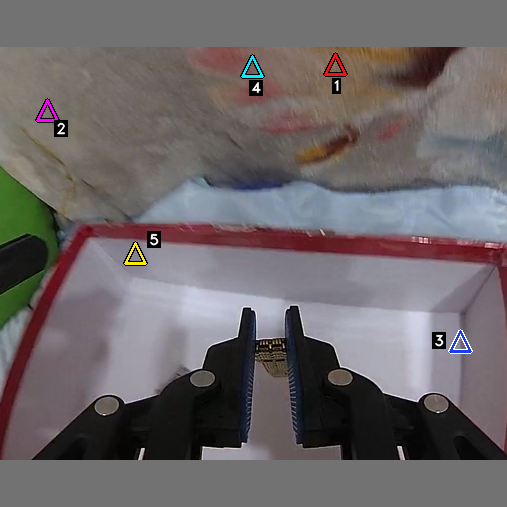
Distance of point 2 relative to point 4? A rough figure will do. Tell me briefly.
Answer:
Somewhere around 20 centimetres.
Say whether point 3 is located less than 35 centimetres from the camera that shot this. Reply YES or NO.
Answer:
YES
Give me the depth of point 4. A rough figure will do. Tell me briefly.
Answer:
Estimated at 16 centimetres.
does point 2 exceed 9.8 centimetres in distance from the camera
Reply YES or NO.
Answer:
YES
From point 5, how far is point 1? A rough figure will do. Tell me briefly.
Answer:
About 21 centimetres apart.
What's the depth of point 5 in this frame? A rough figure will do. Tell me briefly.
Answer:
About 26 centimetres from the camera.
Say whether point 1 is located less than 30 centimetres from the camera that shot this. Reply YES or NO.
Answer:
YES
